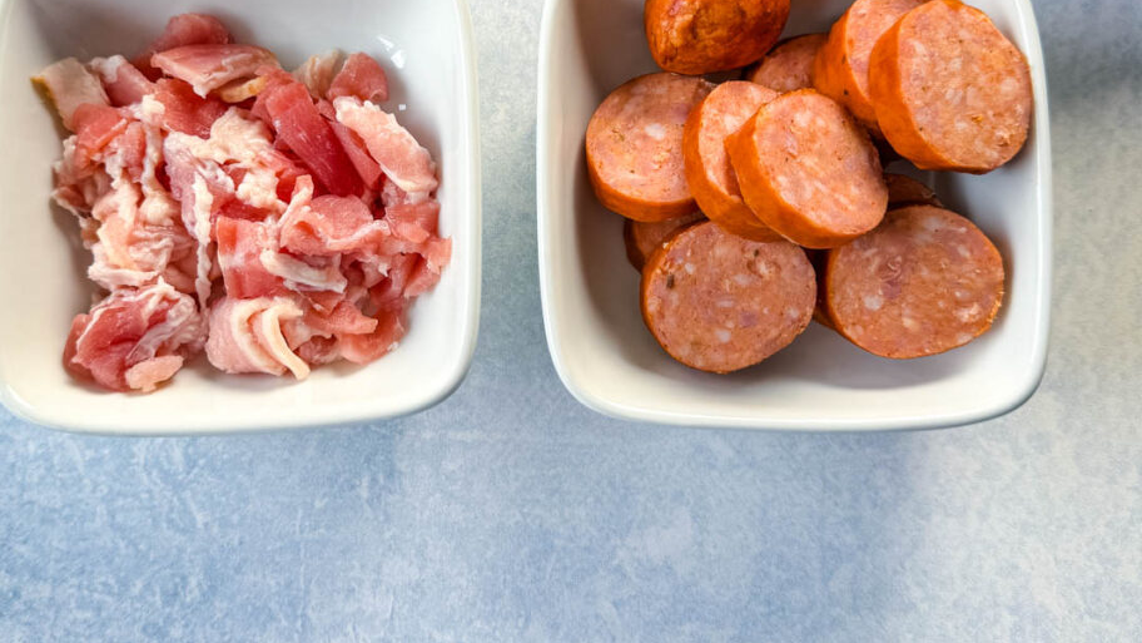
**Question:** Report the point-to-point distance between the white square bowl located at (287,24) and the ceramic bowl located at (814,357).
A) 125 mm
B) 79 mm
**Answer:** A) 125 mm

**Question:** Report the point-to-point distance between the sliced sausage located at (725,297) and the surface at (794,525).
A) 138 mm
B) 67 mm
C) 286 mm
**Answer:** B) 67 mm

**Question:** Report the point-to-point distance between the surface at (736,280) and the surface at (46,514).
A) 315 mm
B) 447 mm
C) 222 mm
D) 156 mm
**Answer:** D) 156 mm

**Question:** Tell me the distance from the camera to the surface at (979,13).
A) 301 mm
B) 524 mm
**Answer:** A) 301 mm

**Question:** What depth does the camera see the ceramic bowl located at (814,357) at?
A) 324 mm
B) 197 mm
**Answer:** A) 324 mm

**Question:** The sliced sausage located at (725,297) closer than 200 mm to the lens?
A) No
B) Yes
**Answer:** A) No

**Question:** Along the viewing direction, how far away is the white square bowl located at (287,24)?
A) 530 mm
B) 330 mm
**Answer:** B) 330 mm

